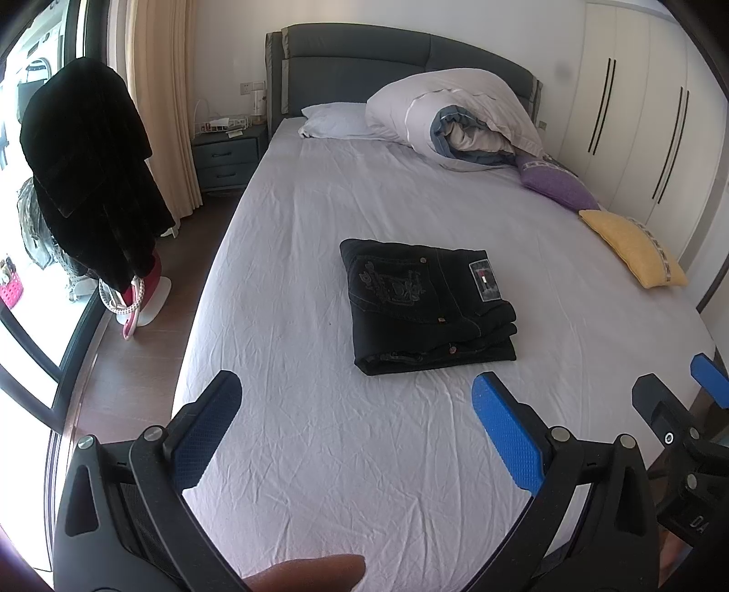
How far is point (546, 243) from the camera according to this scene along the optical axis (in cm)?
63.1

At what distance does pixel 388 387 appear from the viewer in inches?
13.62

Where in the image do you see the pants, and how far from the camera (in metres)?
(428, 305), 0.411 metres

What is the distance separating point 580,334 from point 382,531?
492 millimetres

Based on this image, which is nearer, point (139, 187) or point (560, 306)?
point (560, 306)

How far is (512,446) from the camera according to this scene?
0.08 m

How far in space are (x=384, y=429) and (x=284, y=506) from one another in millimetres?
147

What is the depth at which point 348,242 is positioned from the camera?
0.50 metres

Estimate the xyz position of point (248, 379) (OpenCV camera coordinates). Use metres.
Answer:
(-0.140, 0.108, 0.334)

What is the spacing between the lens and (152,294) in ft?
3.34

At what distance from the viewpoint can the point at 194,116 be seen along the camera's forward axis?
50.83 inches

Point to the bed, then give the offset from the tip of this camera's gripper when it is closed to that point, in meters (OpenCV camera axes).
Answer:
[410,456], offset (0.062, 0.149, 0.152)

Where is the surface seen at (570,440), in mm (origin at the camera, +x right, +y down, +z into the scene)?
(70, 47, 63)

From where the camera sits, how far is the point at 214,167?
139.1 cm

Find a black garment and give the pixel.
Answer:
(91, 182)

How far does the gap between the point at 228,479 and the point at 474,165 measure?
1125mm

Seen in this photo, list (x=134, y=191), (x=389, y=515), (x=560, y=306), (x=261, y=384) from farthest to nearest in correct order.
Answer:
(x=134, y=191) → (x=560, y=306) → (x=261, y=384) → (x=389, y=515)

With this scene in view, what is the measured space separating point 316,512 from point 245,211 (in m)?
0.61

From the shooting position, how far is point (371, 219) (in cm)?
60.8
